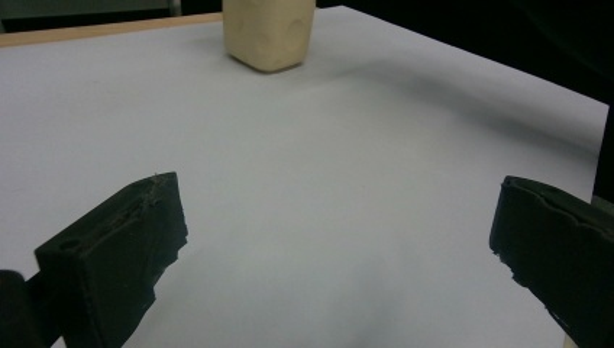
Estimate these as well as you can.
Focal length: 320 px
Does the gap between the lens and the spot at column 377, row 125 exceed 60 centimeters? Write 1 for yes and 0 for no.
0
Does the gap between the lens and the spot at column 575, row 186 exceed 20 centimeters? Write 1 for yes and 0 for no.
1
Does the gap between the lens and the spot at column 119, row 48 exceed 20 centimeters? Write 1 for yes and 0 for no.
1
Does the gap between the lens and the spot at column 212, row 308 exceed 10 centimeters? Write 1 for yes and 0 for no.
1
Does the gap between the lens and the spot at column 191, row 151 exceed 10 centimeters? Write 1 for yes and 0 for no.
1
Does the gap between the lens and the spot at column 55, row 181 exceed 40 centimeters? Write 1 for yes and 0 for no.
0
